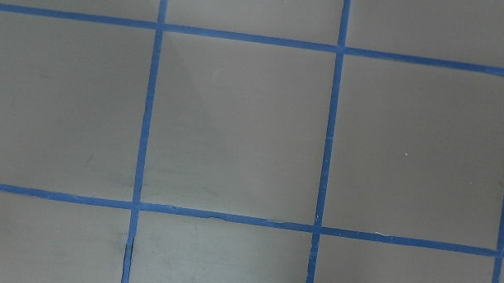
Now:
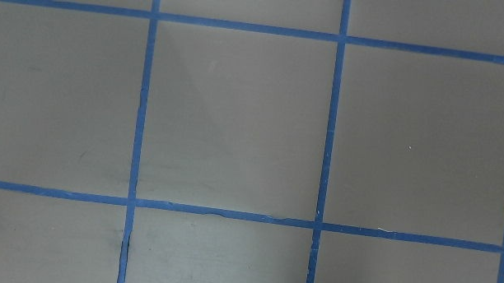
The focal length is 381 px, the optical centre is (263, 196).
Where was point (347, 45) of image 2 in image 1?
[345, 56]
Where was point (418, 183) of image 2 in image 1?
[414, 188]
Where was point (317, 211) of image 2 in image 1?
[316, 216]
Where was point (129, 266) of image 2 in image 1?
[133, 268]
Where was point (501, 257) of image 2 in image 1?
[495, 261]
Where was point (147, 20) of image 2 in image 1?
[153, 30]
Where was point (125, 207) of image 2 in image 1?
[129, 211]
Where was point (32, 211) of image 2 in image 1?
[38, 214]
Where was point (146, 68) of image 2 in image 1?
[151, 77]
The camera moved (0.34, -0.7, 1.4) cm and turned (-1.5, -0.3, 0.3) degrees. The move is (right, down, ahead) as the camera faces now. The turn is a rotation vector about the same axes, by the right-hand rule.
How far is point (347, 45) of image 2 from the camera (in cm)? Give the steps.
In image 1: (345, 56)
Lens distortion: small
With the camera's turn undone = (345, 56) rotated by (1.5, 0.3, -0.3) degrees = (347, 44)
Shift in y = 44 - 45 = -1 px, too small to triangulate
Depth by eye ≈ 48.2 cm
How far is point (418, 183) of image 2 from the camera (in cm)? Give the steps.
In image 1: (414, 188)
Lens distortion: small
With the camera's turn undone = (414, 188) rotated by (1.5, 0.3, -0.3) degrees = (416, 177)
Shift in y = 177 - 183 = -6 px, too small to triangulate
Depth by eye ≈ 48.4 cm
